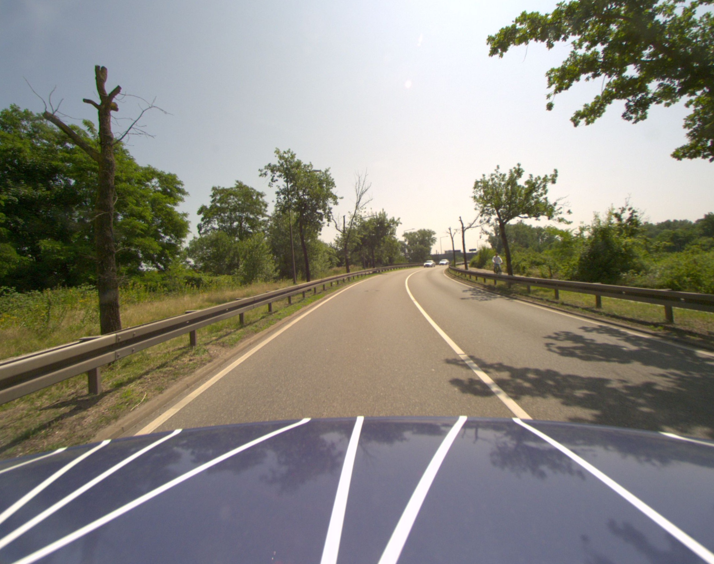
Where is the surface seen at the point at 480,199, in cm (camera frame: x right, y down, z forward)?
(754, -505, 1825)

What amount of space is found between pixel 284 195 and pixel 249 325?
1056 cm

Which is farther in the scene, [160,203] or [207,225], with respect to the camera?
[207,225]

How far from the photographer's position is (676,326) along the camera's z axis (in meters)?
6.38

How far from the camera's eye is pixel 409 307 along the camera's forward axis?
11001 mm

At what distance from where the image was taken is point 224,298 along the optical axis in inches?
578

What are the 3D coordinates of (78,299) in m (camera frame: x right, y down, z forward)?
(-11.85, 0.73, 13.13)

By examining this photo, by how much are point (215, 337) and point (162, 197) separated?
17.8 m

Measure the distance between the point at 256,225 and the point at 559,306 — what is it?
3640 centimetres

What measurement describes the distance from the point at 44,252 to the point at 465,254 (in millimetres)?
29076

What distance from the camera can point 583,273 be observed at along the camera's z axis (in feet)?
46.1

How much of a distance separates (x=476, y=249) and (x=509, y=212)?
30121mm

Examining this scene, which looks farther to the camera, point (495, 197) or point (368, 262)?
point (368, 262)

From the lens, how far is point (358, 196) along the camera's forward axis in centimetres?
2812

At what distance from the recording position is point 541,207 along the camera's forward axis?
13.7m

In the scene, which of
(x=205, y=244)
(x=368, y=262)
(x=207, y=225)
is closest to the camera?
(x=205, y=244)

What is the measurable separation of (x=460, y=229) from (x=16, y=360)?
27.0m

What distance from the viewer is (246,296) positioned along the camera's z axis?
16137 mm

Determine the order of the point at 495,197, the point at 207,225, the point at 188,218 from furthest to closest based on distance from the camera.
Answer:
the point at 207,225 > the point at 188,218 > the point at 495,197

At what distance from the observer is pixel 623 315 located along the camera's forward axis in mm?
7859

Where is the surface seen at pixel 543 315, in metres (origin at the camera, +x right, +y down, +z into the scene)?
(5.35, 0.94, 8.70)

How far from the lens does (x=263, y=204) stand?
40029mm
